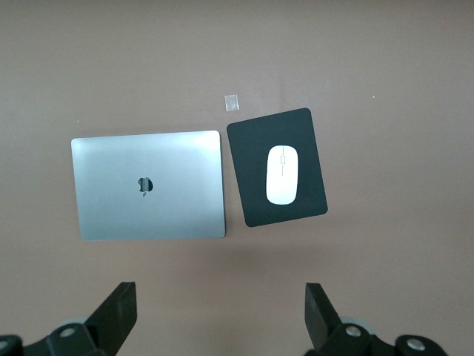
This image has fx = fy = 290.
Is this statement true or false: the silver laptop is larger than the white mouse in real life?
true
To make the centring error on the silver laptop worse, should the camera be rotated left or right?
right
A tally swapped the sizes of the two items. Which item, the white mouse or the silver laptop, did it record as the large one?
the white mouse
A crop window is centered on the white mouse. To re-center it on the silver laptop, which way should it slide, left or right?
left
